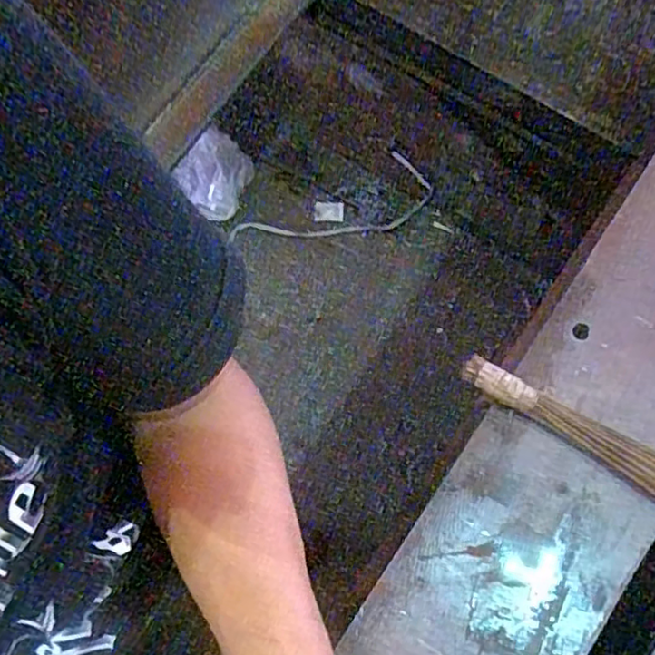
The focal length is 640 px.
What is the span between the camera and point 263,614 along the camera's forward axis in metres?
0.343

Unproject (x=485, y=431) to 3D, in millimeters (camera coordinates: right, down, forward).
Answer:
(118, 77, 462)

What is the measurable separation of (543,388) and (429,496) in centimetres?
11.7

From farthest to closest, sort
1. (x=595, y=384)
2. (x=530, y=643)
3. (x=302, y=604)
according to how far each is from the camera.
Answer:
1. (x=595, y=384)
2. (x=530, y=643)
3. (x=302, y=604)

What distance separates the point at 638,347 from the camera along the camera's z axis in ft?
1.584

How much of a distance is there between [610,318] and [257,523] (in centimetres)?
31.4

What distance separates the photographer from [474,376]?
46.5 cm

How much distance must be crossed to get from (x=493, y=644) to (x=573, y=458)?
0.146 metres

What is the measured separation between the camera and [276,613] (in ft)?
1.125

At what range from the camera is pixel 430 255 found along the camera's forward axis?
43.4 cm

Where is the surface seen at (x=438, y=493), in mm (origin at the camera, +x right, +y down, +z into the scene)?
(82, 123, 456)

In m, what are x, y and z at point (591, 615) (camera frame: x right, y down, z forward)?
(0.187, 0.203, 0.422)

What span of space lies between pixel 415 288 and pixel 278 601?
0.739ft

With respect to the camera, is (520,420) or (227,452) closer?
(227,452)

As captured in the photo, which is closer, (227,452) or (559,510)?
(227,452)

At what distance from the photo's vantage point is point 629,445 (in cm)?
45.0

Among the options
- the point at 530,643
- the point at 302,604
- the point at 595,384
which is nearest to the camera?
the point at 302,604

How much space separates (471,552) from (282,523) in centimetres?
15.8

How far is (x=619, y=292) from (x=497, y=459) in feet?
0.547

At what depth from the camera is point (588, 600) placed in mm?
426

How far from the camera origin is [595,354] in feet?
1.575

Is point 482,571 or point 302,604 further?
point 482,571

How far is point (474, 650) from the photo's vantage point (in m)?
0.422
